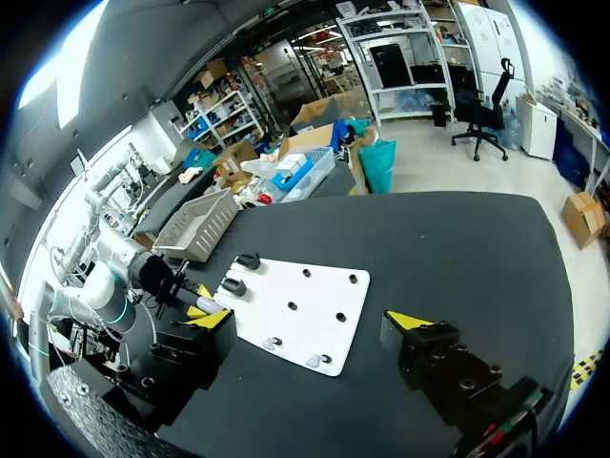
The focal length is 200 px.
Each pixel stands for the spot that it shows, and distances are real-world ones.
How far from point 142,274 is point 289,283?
0.858 feet

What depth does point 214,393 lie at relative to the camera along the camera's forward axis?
0.242m

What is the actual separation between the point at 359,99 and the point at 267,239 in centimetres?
380.6

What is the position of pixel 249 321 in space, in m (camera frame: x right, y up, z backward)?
(-0.102, -0.139, -0.313)

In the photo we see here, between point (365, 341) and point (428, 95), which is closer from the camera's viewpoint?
point (365, 341)

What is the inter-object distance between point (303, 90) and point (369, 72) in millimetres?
1639

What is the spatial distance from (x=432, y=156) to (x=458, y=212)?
182.2 centimetres

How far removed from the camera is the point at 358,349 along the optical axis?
226mm

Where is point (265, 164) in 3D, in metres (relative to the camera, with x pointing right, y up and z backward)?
(-0.211, 0.363, -0.909)

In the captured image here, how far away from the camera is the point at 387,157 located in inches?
47.87

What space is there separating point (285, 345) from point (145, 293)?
672 millimetres

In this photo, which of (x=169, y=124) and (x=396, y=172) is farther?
(x=169, y=124)

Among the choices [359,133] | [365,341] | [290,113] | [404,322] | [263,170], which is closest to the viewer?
[404,322]

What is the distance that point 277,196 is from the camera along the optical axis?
829 mm

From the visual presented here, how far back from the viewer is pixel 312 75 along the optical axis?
301.8cm

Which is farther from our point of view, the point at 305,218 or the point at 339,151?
the point at 339,151

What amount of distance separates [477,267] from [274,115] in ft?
12.356

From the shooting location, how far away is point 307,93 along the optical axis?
10.689ft

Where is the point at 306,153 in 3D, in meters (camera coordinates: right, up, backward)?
(-0.012, 0.374, -0.813)

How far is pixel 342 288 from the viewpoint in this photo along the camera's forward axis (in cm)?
28.7

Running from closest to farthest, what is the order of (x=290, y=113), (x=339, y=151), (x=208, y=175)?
(x=339, y=151), (x=208, y=175), (x=290, y=113)

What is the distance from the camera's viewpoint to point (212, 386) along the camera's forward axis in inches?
9.94

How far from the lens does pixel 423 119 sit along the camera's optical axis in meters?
2.212
